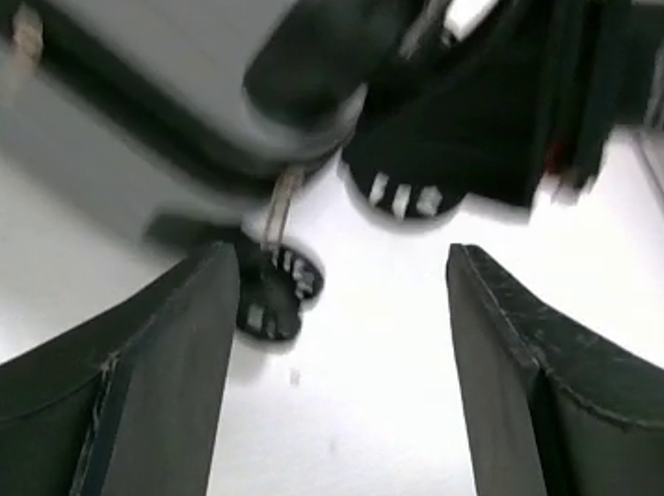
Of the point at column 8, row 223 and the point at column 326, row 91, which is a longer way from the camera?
the point at column 8, row 223
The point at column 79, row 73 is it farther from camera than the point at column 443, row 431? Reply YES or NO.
NO
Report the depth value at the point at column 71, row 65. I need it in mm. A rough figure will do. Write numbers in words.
three hundred thirty-one millimetres
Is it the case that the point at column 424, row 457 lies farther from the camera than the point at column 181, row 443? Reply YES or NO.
YES
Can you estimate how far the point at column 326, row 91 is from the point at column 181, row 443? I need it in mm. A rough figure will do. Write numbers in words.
one hundred ninety-four millimetres
